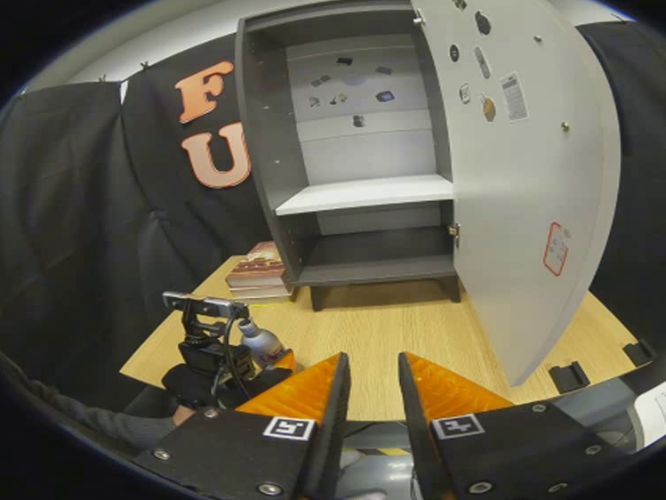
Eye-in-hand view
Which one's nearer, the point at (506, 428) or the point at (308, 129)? The point at (506, 428)
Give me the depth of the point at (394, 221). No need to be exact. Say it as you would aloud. Eighty-six centimetres
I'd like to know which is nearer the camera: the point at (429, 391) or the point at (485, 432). The point at (485, 432)
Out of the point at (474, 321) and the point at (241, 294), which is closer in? The point at (474, 321)
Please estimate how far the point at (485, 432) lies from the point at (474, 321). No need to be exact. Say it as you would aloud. Fifty-three centimetres
